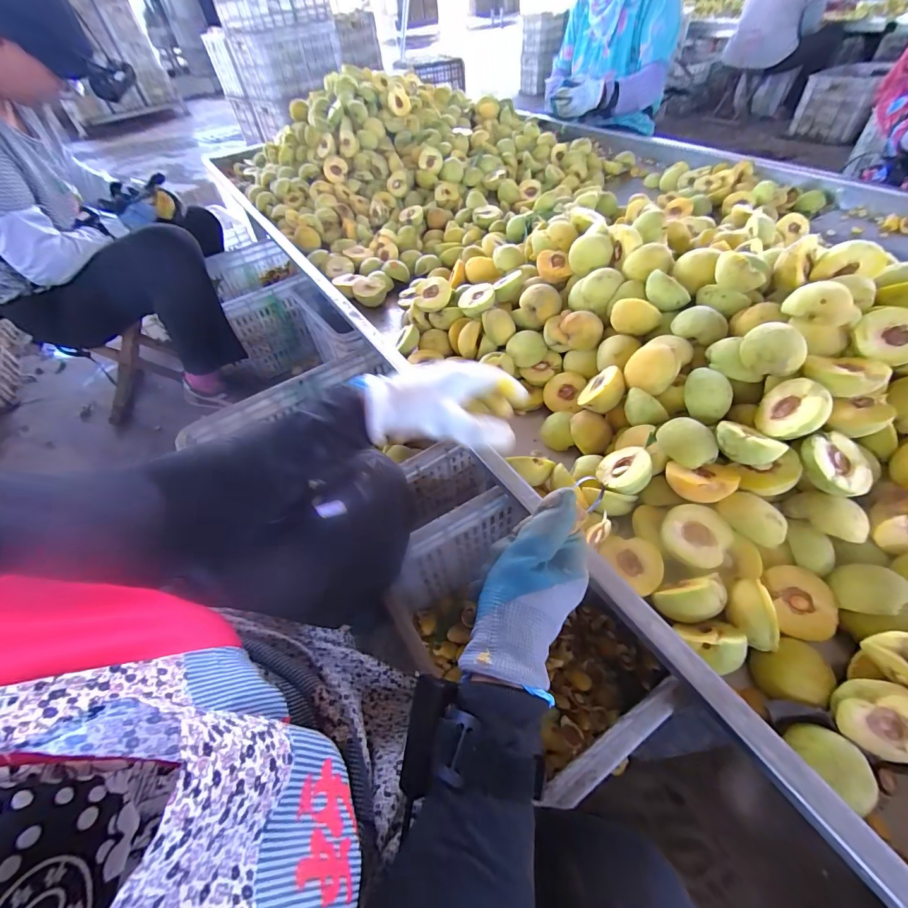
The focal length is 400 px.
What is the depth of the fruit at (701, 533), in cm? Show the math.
Endpoints: (660, 537), (733, 537)
True span ≈ 6.9 cm
Apparent span = 733 − 660 = 73 px
Distance = focal length × true span ÷ apparent span = 400 × 6.9 ÷ 73 = 37.8 cm
